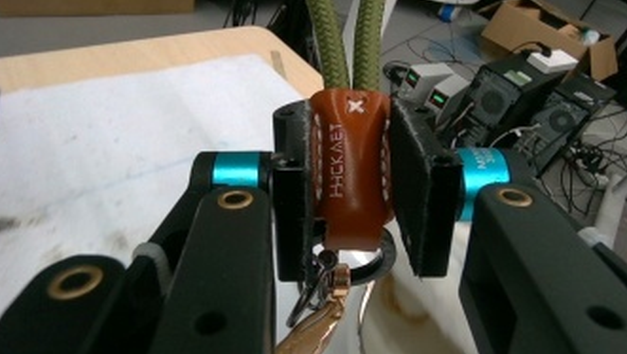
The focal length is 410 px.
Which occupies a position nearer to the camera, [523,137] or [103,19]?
[523,137]

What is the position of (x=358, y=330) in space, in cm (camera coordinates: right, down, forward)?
(2.2, 7.2, 19.7)

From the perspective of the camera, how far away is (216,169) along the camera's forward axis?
8.8 centimetres

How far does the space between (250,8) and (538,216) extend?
1.53 metres

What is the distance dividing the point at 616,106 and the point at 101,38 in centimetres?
256.6

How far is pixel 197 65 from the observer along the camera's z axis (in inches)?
17.65

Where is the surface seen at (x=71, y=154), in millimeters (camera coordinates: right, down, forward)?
(-189, -18, 321)

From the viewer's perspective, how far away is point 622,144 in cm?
187.8

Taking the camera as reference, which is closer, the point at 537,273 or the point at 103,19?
the point at 537,273

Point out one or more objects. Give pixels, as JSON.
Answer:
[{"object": "metal ring", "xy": [362, 264]}]

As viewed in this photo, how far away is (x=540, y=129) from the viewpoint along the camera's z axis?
1472 millimetres

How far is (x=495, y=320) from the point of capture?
7.0cm

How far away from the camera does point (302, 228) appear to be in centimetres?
8.8

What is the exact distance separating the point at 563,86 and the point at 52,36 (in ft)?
6.34

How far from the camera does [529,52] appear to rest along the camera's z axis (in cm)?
146.9

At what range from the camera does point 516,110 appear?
1368mm

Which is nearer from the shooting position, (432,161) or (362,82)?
(432,161)

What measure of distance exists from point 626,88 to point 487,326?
8.928 feet
